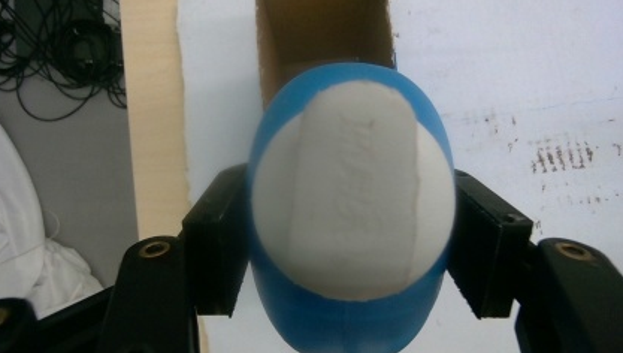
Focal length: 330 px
(1) Camera-to-spot at (124, 156) range in centimetres? Answer in a sentence.
Solution: The distance from the camera to the spot at (124, 156) is 113.7 cm.
(2) Is distance camera to the spot at (543, 68) smaller than 30 cm?
Solution: nope
(3) The spot at (11, 211) vs the spot at (571, 174): is the first one farther from the camera?
Solution: yep
(4) I need the actual distance from the spot at (177, 217) to the spot at (151, 160), not the on-screen one. Report lengths in centimetres. Answer in a sentence.
Solution: The vector from the spot at (177, 217) to the spot at (151, 160) has a length of 8.5 cm.
(5) Distance from camera: which is greater, the spot at (26, 56) or the spot at (151, 160)? Answer in a sentence.
Solution: Ranking the spot at (26, 56) and the spot at (151, 160) by depth, the farther comes out as the spot at (26, 56).
